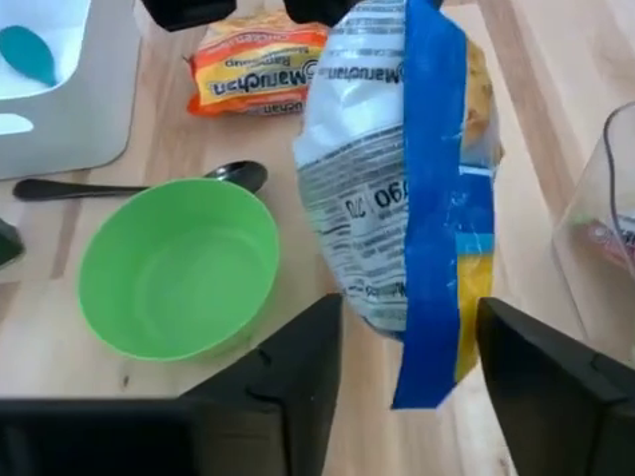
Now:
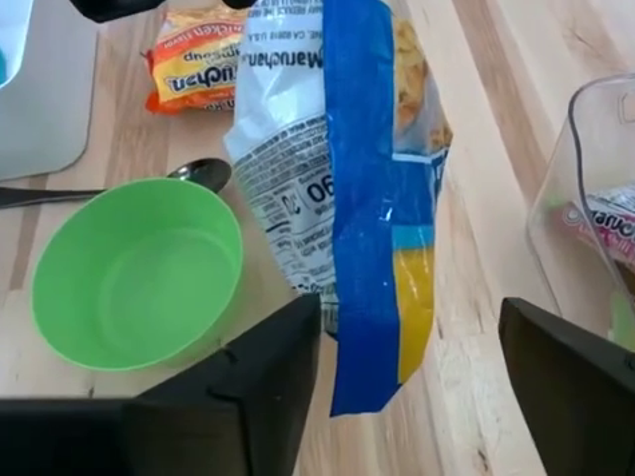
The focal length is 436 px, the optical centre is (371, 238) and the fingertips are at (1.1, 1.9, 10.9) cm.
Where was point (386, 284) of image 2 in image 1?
[450, 286]
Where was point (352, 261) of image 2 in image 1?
[421, 263]
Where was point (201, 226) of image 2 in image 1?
[238, 226]
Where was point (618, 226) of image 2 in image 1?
out of view
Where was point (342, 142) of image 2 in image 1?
[417, 152]
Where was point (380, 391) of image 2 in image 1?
[438, 387]
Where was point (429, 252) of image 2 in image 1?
[488, 258]
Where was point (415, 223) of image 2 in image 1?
[476, 231]
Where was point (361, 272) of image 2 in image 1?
[429, 273]
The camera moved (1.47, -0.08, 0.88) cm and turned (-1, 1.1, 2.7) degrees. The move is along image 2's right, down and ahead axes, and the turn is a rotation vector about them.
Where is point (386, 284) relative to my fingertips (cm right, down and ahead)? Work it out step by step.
Match in image 1: (450, 286)
Lens distortion: small
With the camera's turn undone = (450, 286) rotated by (1, -1.1, -2.7) degrees = (443, 275)
Shift in x = 443 - 386 = 57 px
Pixels from centre = 443 - 371 = 72 px
Depth = (focal length * move right - pixels from centre * move ahead) / shift = (436 * 1.47 - 72 * 0.88) / 57 = (640.92 - 63.36) / 57 = 577.56 / 57 = 10.1 cm
Right of the camera = (x - centre x) * depth / focal length = (386 - 371) * 10.1 / 436 = 0.3 cm
Down from the camera = (y - centre y) * depth / focal length = (284 - 238) * 10.1 / 436 = 1.1 cm
Offset = (right, down, depth) - fingertips = (0.3, 1.1, 10.1) - (1.1, 1.9, 10.9) = (-0.8, -0.8, -0.8) cm
Would closing now pinch that exact spot? maybe
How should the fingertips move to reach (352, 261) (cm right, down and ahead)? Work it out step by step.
Match in image 1: (421, 263)
Lens distortion: small
With the camera's turn undone = (421, 263) rotated by (1, -1.1, -2.7) degrees = (413, 253)
Shift in x = 413 - 352 = 61 px
Pixels from centre = 413 - 371 = 42 px
Depth = (focal length * move right - pixels from centre * move ahead) / shift = (436 * 1.47 - 42 * 0.88) / 61 = (640.92 - 36.96) / 61 = 603.96 / 61 = 9.9 cm
Right of the camera = (x - centre x) * depth / focal length = (352 - 371) * 9.9 / 436 = -0.4 cm
Down from the camera = (y - centre y) * depth / focal length = (261 - 238) * 9.9 / 436 = 0.5 cm
Offset = (right, down, depth) - fingertips = (-0.4, 0.5, 9.9) - (1.1, 1.9, 10.9) = (-1.5, -1.4, -1.0) cm
Would closing now pinch that exact spot? maybe
